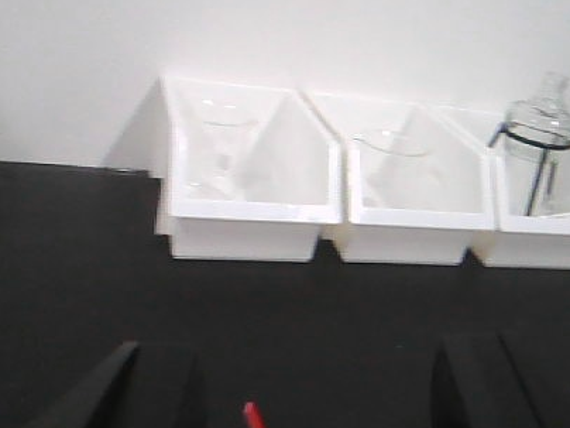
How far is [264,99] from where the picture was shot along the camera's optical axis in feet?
2.564

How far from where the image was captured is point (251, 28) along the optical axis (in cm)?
75.7

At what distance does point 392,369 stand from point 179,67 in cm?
40.9

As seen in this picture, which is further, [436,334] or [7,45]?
[7,45]

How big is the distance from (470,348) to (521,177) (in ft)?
2.154

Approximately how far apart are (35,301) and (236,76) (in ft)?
1.151

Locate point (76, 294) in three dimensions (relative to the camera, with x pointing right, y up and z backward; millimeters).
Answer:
(-160, -62, -551)

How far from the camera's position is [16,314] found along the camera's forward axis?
51.6 centimetres

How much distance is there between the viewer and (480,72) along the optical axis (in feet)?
2.772

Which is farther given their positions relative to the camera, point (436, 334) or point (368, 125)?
point (368, 125)

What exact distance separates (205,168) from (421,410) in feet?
1.206

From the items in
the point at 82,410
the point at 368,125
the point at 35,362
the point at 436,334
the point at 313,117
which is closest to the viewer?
the point at 82,410

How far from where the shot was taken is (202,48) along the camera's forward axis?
29.69 inches

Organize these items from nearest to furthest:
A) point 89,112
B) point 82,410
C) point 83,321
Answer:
point 82,410 → point 83,321 → point 89,112

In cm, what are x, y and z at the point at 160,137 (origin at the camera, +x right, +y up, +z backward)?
(-13.8, 8.4, -77.7)

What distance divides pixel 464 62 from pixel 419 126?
0.102m

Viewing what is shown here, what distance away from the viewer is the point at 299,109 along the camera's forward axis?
2.452 feet

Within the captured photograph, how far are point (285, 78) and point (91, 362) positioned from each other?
1.384ft

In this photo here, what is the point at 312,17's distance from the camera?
0.766m

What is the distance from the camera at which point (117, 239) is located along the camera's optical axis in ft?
2.095

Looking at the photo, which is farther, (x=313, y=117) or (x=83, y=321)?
(x=313, y=117)

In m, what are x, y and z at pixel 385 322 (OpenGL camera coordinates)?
(0.085, -0.092, -0.584)

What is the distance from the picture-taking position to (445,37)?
813 mm
